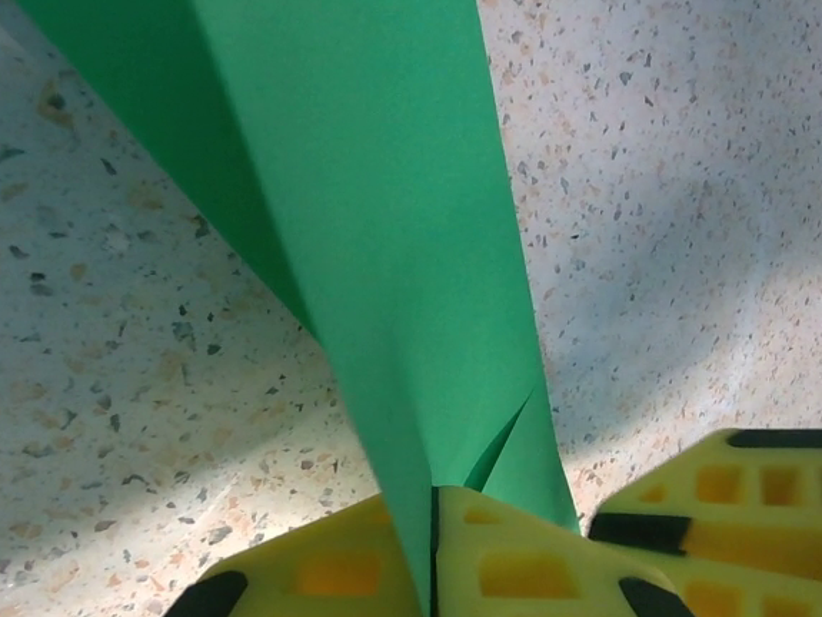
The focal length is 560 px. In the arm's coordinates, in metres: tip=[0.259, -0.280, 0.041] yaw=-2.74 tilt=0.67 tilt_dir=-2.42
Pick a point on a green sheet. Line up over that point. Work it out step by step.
Green sheet: pixel (315, 102)
Spot straight below the gripper: (343, 437)
Gap right in the picture ~ -0.007 m
Gap up in the picture ~ 0.066 m
Picture right, in the arm's axes = (cos(yaw), sin(yaw)) = (cos(-2.74), sin(-2.74)) = (-0.920, -0.391)
Picture up, in the arm's axes = (-sin(yaw), cos(yaw)) = (0.391, -0.920)
Move = gap right * picture right + gap up * picture up = -0.007 * (-0.920, -0.391) + 0.066 * (0.391, -0.920) = (0.032, -0.058) m
New position = tip + move = (0.259, -0.280) + (0.032, -0.058) = (0.291, -0.338) m
Distance to move = sqrt(0.032**2 + (-0.058)**2) = 0.066 m
Already lined up (within 0.02 m)? 0.066 >= 0.02, so no
